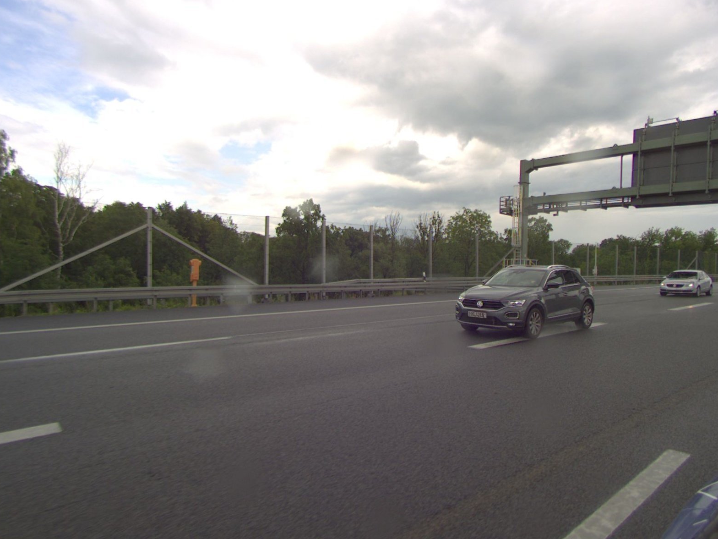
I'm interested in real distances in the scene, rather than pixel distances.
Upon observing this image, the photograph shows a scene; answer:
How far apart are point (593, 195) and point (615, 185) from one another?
1.58 m

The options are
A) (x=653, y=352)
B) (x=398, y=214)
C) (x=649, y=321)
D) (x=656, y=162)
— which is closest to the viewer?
(x=653, y=352)

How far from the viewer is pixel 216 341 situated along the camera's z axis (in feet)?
28.7

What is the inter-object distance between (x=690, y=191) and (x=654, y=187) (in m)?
2.11

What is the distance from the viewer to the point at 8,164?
4182cm

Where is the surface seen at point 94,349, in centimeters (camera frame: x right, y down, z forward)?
(-459, 133, 778)

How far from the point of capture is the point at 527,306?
31.7 feet

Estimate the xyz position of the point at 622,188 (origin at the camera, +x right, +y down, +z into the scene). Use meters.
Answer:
(18.94, -5.61, 33.17)

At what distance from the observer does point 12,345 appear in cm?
802

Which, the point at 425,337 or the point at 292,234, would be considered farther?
the point at 292,234

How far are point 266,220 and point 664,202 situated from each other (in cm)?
2819

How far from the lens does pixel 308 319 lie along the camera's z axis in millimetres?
12442

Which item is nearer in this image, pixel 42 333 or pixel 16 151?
pixel 42 333

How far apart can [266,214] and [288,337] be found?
52.6ft

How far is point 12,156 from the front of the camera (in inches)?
1697

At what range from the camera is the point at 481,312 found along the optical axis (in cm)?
1011

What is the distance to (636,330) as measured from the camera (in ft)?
35.8

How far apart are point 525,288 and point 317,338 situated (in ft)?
15.4

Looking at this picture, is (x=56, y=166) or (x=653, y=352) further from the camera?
(x=56, y=166)

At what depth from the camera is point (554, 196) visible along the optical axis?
36813mm

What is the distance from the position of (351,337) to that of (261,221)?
15.9 m

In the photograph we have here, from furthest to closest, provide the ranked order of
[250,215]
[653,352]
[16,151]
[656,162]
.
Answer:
[16,151], [656,162], [250,215], [653,352]

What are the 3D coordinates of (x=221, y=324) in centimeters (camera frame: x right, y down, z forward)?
(-343, 132, 1121)
